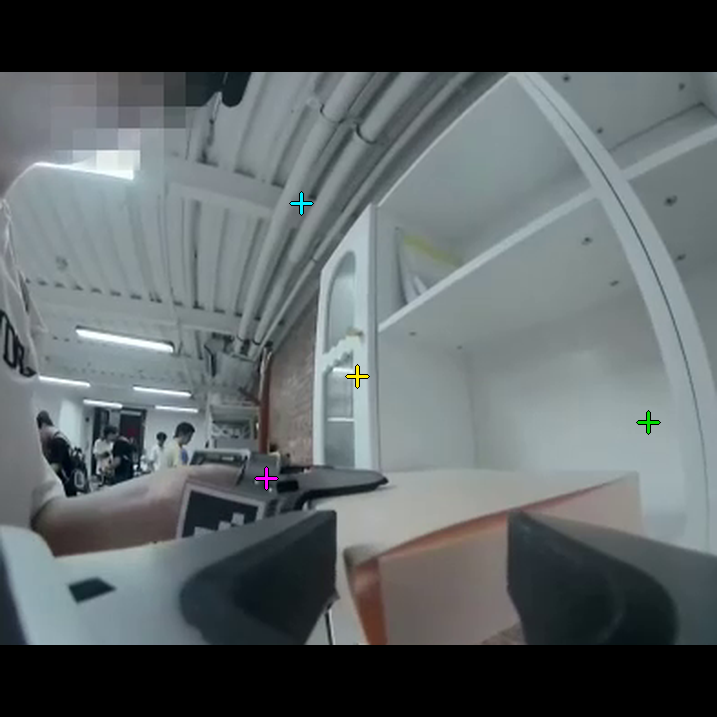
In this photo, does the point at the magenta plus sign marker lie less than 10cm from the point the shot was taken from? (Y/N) N
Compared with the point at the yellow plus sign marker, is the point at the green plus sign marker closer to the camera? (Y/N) Y
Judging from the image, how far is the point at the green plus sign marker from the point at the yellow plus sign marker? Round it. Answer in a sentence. My estimate is 46cm.
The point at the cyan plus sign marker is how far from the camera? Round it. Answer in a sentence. It's roughly 166cm from the lens.
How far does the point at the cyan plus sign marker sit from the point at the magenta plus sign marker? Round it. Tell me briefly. About 183cm apart.
